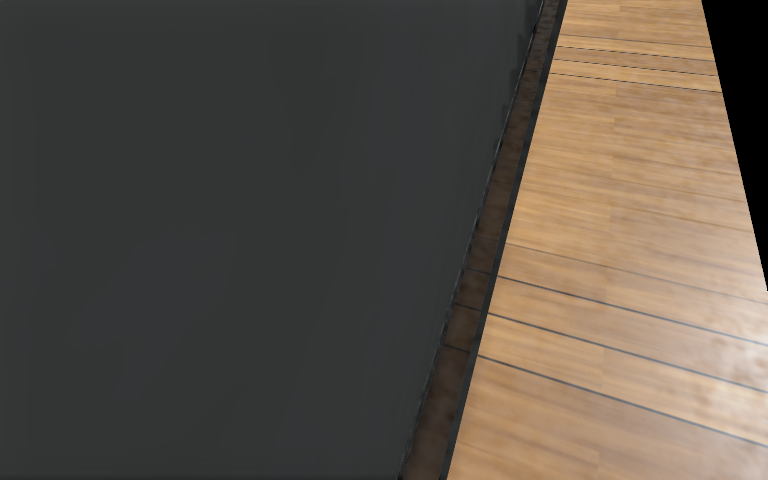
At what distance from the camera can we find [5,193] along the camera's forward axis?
0.218 feet

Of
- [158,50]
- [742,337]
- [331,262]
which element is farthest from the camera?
[742,337]

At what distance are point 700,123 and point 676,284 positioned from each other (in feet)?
2.67

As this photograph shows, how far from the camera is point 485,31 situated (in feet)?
1.66

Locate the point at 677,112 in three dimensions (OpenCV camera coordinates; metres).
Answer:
(1.176, -0.511, 1.571)

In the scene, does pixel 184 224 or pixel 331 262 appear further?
pixel 331 262

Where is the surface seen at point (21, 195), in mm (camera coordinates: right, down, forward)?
(-63, -8, 69)

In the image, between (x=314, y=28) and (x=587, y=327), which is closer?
(x=314, y=28)

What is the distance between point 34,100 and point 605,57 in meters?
2.27

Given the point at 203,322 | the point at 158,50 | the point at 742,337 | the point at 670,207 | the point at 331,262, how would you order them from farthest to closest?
1. the point at 670,207
2. the point at 742,337
3. the point at 331,262
4. the point at 203,322
5. the point at 158,50

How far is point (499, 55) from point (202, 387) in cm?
76.6

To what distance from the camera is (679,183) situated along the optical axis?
134.0 centimetres

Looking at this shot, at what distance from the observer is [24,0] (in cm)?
6.3

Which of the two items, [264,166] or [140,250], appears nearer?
[140,250]

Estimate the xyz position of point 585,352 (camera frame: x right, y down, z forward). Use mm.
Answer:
(520, 290, 1012)

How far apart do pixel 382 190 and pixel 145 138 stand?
18.0 cm

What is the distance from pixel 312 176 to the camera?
6.51 inches

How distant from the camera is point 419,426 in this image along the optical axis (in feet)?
3.07

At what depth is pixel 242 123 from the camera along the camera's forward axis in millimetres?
117

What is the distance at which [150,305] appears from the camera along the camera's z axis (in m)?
0.10

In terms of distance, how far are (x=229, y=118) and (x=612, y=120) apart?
1803 mm

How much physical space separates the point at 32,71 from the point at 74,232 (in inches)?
1.17

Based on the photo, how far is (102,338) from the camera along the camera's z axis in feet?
0.30
